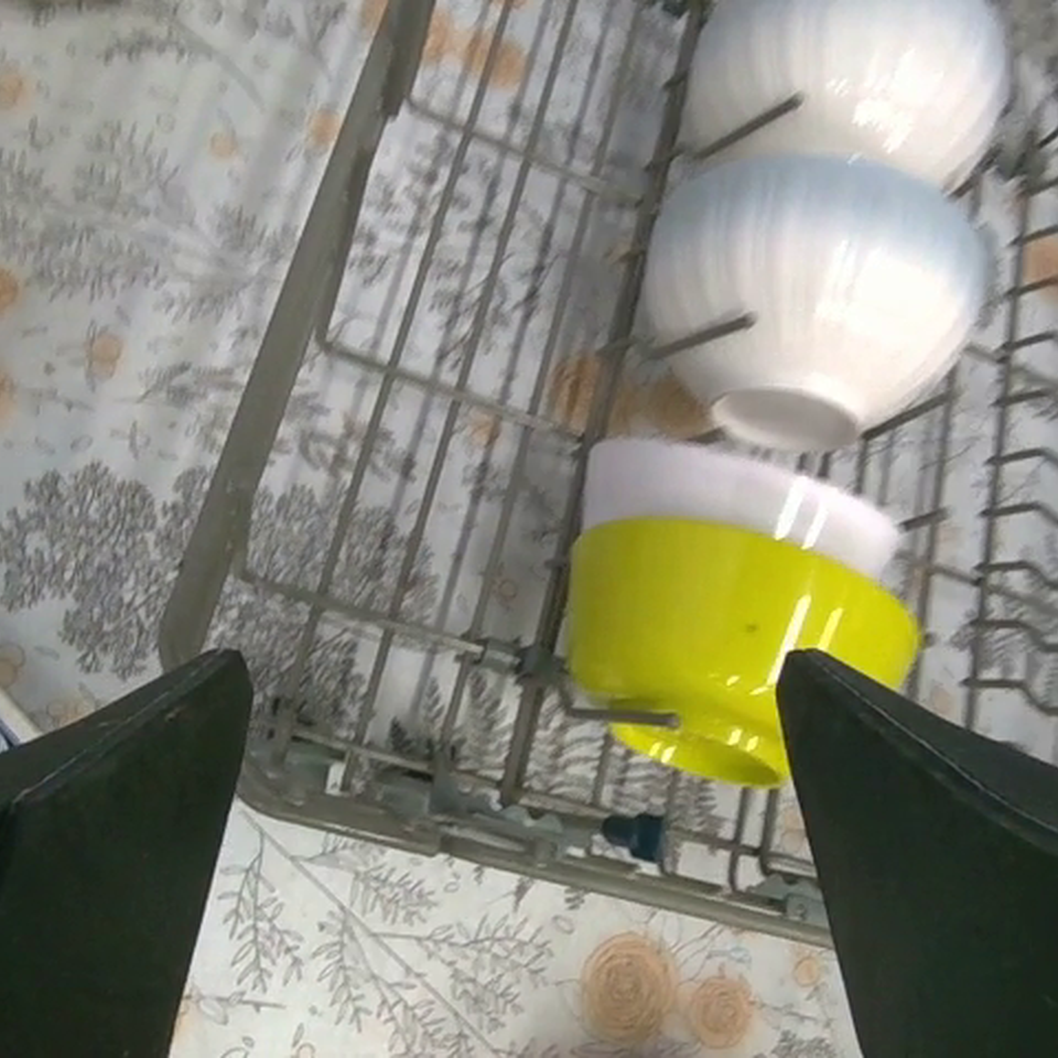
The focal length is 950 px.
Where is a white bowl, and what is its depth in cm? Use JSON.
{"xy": [895, 65], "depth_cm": 31.6}
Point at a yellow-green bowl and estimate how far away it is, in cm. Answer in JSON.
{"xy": [702, 596], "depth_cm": 26.1}
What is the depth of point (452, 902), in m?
0.35
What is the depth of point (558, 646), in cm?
37.7
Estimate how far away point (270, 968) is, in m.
0.33
